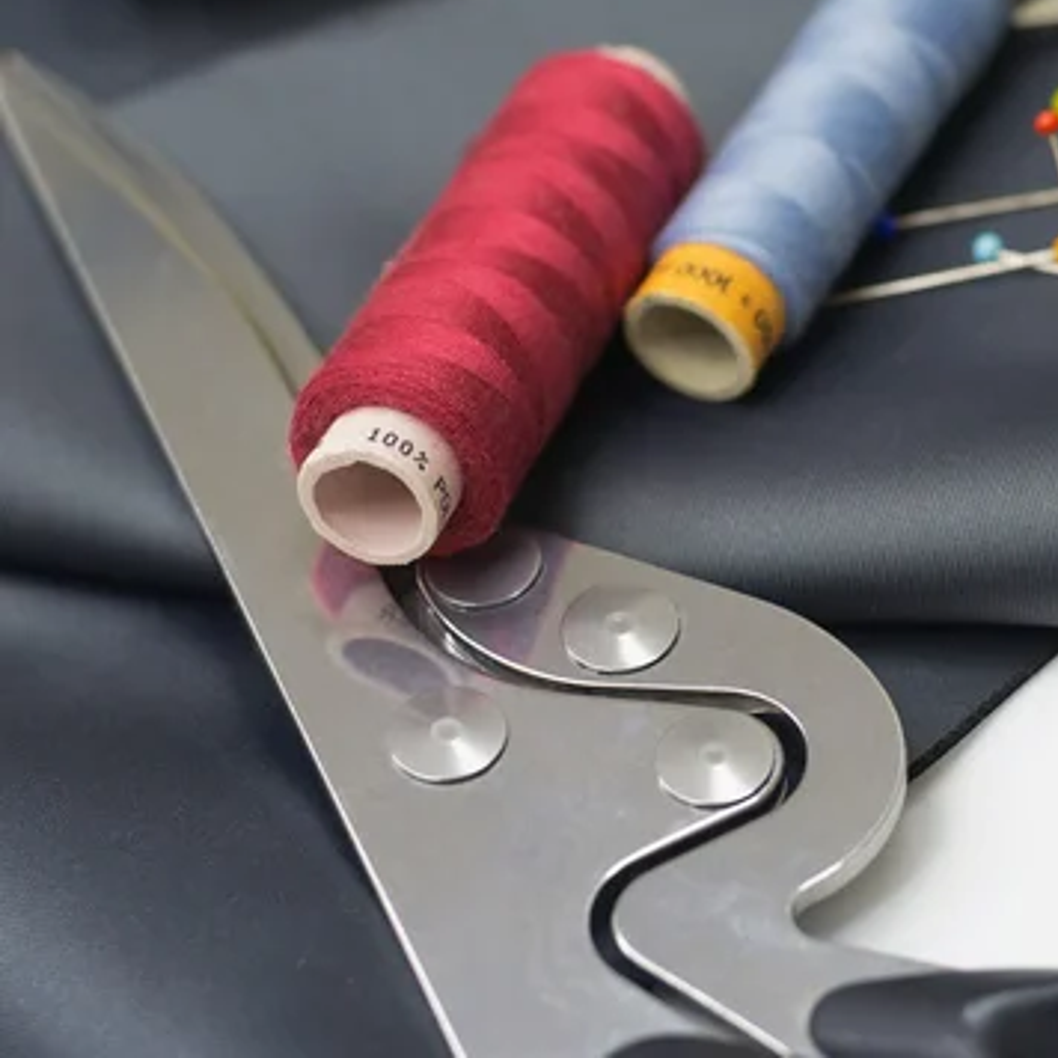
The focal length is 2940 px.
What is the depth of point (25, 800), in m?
0.271
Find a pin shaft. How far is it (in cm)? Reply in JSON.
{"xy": [1005, 203], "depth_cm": 32.8}
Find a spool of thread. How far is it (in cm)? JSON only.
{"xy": [491, 310], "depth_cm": 29.0}
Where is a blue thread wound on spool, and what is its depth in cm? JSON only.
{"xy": [851, 105], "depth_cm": 32.5}
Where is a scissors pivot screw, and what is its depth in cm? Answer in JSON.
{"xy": [717, 759], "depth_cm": 27.0}
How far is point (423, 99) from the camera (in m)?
0.347
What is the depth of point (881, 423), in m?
0.300
